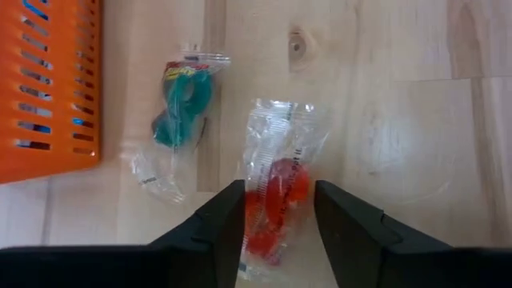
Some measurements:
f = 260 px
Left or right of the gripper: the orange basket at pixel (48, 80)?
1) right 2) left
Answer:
2) left
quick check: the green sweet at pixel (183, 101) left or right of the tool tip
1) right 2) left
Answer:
2) left
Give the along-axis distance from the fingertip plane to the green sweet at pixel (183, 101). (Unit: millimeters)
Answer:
19 millimeters
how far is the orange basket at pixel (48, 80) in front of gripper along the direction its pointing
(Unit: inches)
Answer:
0.6 inches
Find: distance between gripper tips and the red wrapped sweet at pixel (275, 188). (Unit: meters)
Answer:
0.005 meters
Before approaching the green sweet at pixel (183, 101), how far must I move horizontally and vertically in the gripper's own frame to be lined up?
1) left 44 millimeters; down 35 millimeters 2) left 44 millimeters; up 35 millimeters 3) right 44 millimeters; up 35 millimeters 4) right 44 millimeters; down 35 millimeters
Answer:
2) left 44 millimeters; up 35 millimeters
